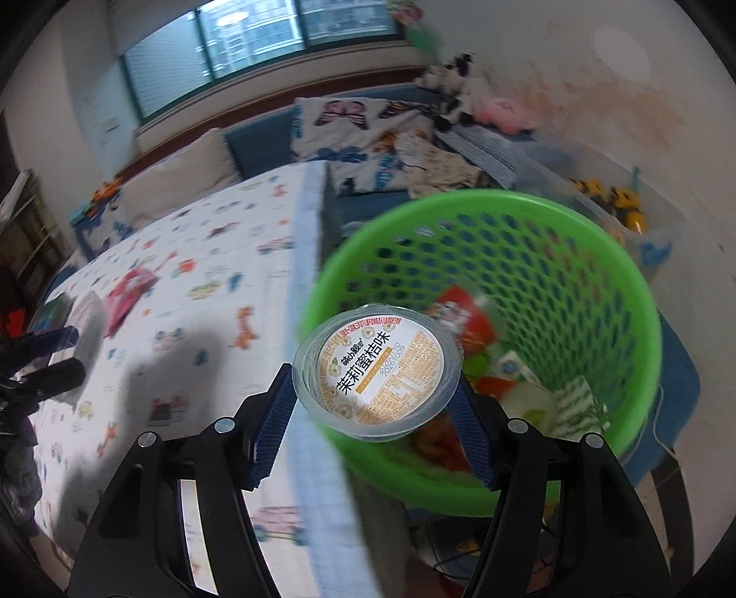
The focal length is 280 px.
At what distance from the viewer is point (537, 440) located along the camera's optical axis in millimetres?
64

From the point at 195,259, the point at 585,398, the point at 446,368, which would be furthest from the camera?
the point at 195,259

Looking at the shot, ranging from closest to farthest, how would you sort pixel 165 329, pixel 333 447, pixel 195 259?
pixel 333 447 < pixel 165 329 < pixel 195 259

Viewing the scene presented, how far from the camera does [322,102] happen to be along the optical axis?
0.95 m

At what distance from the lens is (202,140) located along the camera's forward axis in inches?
36.12

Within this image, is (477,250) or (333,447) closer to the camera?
(333,447)

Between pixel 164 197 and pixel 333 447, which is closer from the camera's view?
pixel 333 447

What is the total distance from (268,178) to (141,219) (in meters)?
0.98

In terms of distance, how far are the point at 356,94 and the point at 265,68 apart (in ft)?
2.82

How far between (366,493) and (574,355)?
0.798ft

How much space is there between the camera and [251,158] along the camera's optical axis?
3.531ft

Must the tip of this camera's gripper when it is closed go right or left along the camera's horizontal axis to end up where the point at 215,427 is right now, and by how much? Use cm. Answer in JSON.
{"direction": "left", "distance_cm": 4.9}

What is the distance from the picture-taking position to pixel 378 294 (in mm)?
281

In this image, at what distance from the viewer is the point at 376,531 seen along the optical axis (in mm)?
130

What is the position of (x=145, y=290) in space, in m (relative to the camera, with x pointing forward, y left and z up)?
(0.324, 0.334, 0.010)

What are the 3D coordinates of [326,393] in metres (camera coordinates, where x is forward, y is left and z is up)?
(0.112, 0.018, -0.040)

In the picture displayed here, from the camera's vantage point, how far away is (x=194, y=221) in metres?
0.44

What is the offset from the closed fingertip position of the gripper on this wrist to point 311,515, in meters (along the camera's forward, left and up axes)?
(0.001, 0.036, -0.094)

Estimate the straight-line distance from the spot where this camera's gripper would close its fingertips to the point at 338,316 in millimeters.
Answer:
32

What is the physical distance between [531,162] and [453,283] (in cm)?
46.4

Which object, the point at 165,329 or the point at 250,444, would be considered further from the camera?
the point at 165,329

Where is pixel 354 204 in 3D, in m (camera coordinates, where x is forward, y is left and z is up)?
(0.970, 0.055, 0.329)

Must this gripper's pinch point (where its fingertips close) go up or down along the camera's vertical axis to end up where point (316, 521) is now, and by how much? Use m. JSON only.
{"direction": "down", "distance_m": 0.097}

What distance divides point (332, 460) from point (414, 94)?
135.8 cm

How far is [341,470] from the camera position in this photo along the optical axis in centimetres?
14.8

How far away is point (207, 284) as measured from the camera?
0.30 meters

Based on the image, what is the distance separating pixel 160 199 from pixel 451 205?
49.56 inches
